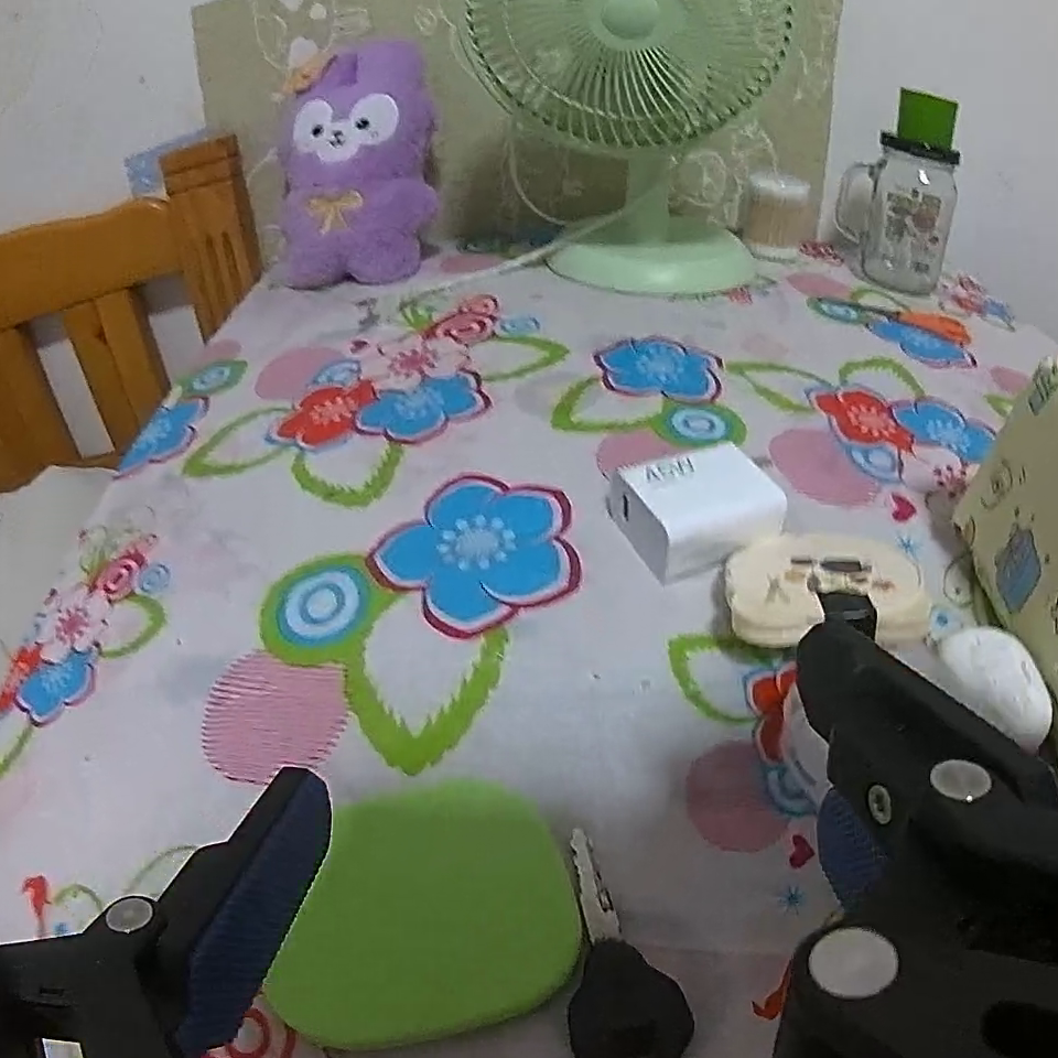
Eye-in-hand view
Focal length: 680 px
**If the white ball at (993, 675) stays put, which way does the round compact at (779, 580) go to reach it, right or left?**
Right.

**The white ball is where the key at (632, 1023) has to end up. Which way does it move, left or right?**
Right.

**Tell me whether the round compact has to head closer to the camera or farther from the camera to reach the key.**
Closer.

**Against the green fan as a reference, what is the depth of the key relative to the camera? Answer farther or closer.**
Closer.

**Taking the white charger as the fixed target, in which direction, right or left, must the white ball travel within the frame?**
Left.

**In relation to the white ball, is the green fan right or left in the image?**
Left.

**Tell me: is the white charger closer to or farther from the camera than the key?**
Farther.

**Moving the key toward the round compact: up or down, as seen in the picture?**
Up.

